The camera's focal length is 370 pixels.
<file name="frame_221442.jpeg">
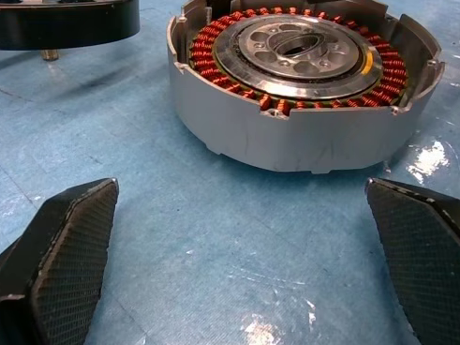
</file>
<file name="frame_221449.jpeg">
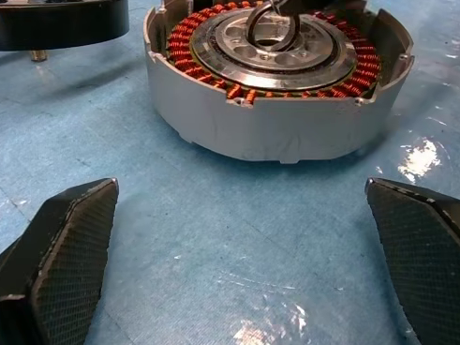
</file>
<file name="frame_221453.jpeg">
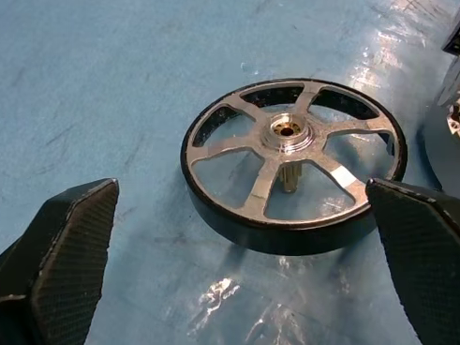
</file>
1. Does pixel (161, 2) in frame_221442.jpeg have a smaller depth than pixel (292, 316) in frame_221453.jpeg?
no
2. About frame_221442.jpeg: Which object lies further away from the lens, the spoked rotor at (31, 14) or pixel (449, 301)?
the spoked rotor at (31, 14)
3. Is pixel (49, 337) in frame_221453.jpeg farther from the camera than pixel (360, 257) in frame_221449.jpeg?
no
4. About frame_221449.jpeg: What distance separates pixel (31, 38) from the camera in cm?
12 centimetres
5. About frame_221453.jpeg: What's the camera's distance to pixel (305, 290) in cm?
14 centimetres
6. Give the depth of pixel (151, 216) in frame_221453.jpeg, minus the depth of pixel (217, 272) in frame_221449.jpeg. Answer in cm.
5 centimetres
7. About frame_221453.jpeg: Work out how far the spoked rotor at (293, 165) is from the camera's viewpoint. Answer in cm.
13 centimetres
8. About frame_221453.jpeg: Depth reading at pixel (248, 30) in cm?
20 centimetres
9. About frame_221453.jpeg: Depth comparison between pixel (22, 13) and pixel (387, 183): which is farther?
pixel (22, 13)
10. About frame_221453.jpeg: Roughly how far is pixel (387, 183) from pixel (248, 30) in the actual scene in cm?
14 centimetres
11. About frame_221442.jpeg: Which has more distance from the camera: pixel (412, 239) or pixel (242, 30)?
pixel (242, 30)
